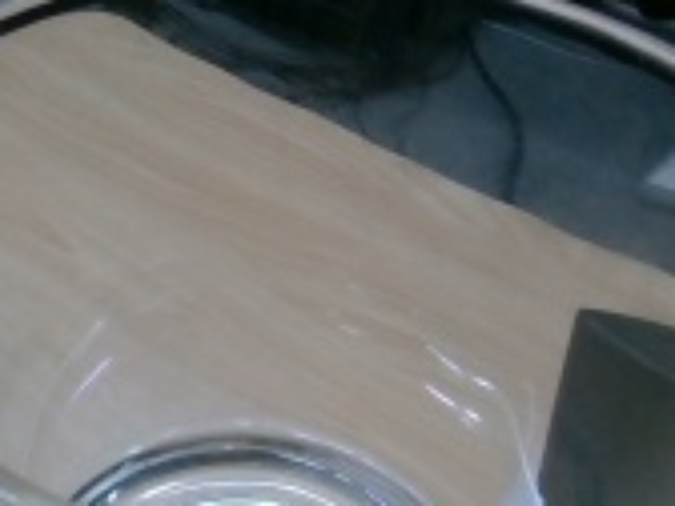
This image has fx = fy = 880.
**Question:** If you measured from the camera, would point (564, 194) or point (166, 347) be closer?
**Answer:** point (564, 194)

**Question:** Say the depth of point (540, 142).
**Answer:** approx. 111 mm

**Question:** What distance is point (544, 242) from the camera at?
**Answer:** approx. 115 mm

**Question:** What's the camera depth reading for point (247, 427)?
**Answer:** approx. 138 mm

